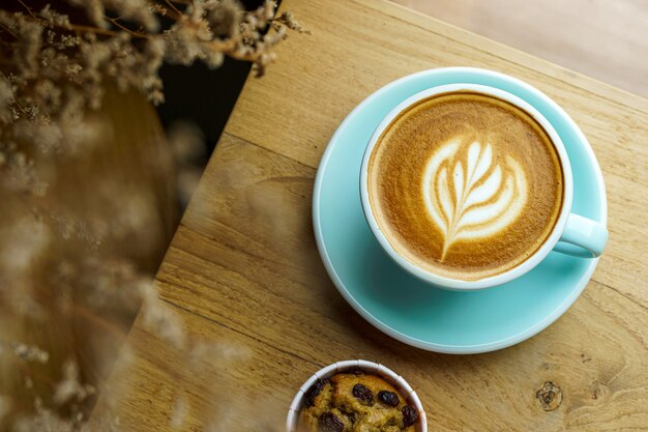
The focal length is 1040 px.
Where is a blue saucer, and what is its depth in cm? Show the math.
Location: (414, 295)
Opposite edges: (317, 175), (571, 301)
Span in the image = sqrt((571 - 317)**2 + (301 - 175)**2) = 284 px
Real span ~ 15.1 cm
Depth = focal length * real span / span in the image = 1040 * 15.1 / 284 = 55.3 cm
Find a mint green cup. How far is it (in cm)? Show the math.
Location: (563, 228)
Opposite edges: (364, 153), (607, 240)
Span in the image = sqrt((607 - 364)**2 + (240 - 153)**2) = 258 px
Real span ~ 12.8 cm
Depth = focal length * real span / span in the image = 1040 * 12.8 / 258 = 51.6 cm
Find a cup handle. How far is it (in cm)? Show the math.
Location: (582, 237)
Opposite edges: (558, 240), (607, 235)
Span in the image = sqrt((607 - 558)**2 + (240 - 235)**2) = 49 px
Real span ~ 2.4 cm
Depth = focal length * real span / span in the image = 1040 * 2.4 / 49 = 50.9 cm
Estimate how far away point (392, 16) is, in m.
0.593
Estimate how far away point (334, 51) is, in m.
0.593
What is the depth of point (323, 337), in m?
0.572
